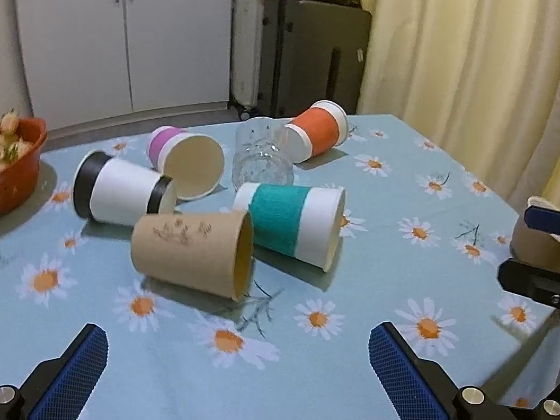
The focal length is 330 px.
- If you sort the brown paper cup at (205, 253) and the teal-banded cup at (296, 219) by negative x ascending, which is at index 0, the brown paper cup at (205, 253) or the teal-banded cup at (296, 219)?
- The teal-banded cup.
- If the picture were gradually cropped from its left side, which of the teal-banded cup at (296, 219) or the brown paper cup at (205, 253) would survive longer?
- The teal-banded cup.
